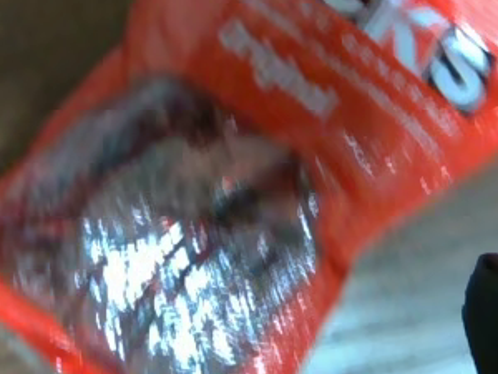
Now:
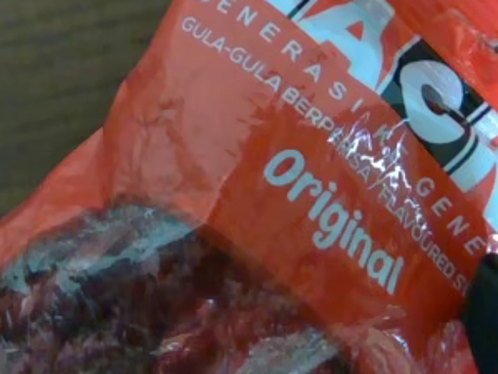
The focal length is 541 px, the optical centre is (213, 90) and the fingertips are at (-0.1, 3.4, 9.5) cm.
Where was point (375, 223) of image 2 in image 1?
[312, 72]
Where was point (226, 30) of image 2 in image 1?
out of view
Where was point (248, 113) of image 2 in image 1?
[210, 8]
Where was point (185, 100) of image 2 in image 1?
[167, 4]
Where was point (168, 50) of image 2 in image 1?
out of view
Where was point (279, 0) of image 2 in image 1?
out of view
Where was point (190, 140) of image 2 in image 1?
[172, 30]
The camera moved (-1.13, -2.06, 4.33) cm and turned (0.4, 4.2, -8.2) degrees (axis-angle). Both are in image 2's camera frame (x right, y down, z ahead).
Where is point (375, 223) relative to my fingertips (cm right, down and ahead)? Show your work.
Match in image 1: (312, 72)
Lens distortion: small
Corrected for the turn = (312, 72) rotated by (-0.4, -4.2, 8.2) degrees = (273, 87)
Parallax in y = 87 - 223 = -136 px
Pixels from centre = 87 - 90 = -3 px
Depth = (focal length * move down - pixels from centre * move ahead) / parallax = (541 * (-2.06) - (-3) * 4.33) / (-136) = (-1114.46 - (-12.99)) / (-136) = -1101.47 / (-136) = 8.1 cm
Right of the camera = (x - centre x) * depth / focal length = (375 - 213) * 8.1 / 541 = 2.4 cm
Down from the camera = (y - centre y) * depth / focal length = (223 - 90) * 8.1 / 541 = 2.0 cm
Offset = (right, down, depth) - fingertips = (2.4, 2.0, 8.1) - (-0.1, 3.4, 9.5) = (2.5, -1.4, -1.4) cm
Between the fingers? no
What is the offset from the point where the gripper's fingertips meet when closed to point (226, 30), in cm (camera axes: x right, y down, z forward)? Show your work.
Match in image 1: out of view, so can't triangulate
Depth by eye ≈ 8.8 cm
Right of the camera = (x - centre x) * depth / focal length = (226 - 213) * 8.8 / 541 = 0.2 cm
Down from the camera = (y - centre y) * depth / focal length = (30 - 90) * 8.8 / 541 = -1.0 cm
Offset = (right, down, depth) - fingertips = (0.2, -1.0, 8.8) - (-0.1, 3.4, 9.5) = (0.3, -4.4, -0.7) cm
Between the fingers? no
